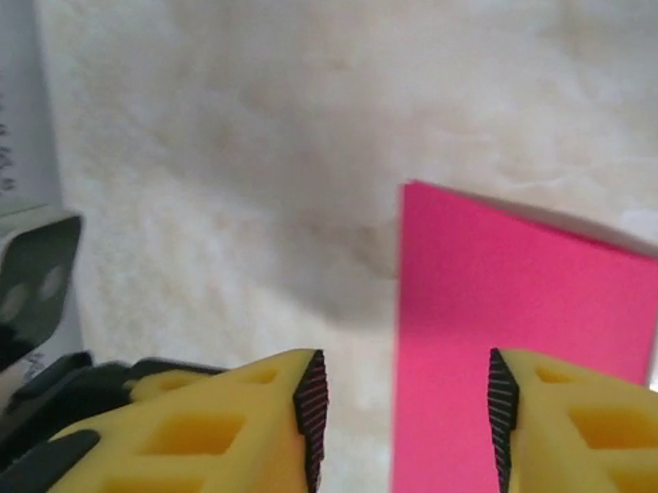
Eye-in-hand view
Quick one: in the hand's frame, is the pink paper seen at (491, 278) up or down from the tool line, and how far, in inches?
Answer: 1.4 inches down
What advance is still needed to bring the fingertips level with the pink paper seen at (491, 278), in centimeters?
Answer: 7.5 centimeters
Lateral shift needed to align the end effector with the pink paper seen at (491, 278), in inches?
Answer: 1.1 inches to the right
